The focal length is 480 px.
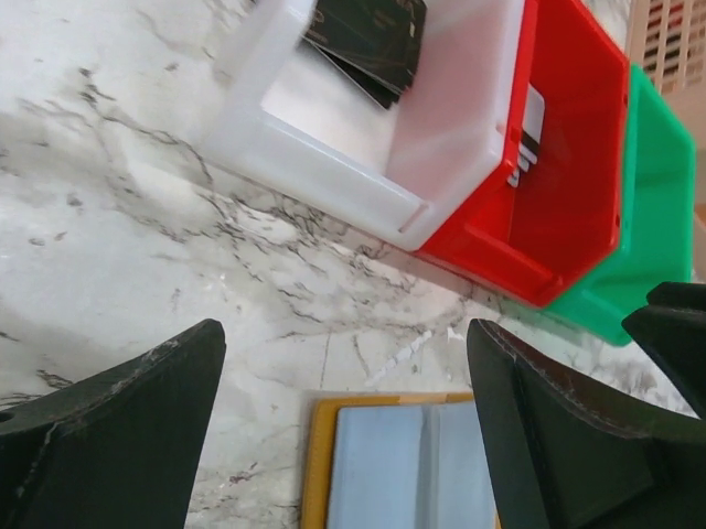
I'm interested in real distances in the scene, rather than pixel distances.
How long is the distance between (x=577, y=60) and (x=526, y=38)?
98 mm

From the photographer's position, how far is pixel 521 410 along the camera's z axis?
99 mm

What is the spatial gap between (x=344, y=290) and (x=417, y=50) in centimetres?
15.4

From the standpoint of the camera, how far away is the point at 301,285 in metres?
0.247

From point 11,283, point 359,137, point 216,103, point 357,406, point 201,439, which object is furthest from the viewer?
point 359,137

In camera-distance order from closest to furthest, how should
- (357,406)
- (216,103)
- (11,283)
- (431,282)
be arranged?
(11,283)
(216,103)
(357,406)
(431,282)

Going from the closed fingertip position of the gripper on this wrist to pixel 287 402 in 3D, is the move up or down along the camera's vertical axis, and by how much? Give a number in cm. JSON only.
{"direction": "down", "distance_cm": 4.8}

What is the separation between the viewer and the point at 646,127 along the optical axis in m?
0.355

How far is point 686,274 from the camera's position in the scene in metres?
0.351

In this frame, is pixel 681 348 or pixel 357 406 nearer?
pixel 681 348

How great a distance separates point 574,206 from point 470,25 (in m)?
0.134

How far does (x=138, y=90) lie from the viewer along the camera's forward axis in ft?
0.681

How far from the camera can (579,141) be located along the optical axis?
32.7 cm

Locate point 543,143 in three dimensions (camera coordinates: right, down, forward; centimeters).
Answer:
(14.3, -9.0, 35.2)

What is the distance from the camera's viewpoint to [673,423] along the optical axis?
6.6 cm

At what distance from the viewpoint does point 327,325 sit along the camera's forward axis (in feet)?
0.832

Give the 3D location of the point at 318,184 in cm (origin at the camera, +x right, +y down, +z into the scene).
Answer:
(-1.5, -3.5, 21.3)

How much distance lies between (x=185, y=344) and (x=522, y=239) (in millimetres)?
275

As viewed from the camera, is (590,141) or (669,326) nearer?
(669,326)

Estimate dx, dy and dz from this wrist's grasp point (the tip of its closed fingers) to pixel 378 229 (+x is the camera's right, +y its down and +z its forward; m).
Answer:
(0.015, -0.038, 0.094)

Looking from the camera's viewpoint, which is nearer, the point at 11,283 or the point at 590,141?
the point at 11,283

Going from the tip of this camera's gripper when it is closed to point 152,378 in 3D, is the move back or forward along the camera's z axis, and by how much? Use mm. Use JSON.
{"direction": "back", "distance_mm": 51}

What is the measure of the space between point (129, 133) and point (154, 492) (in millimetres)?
156

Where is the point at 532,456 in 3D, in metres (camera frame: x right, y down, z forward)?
(0.036, 0.038, 0.092)

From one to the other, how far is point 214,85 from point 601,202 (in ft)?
0.784

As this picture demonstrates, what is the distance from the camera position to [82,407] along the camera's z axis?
80 millimetres

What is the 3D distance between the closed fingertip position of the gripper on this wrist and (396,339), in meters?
0.137
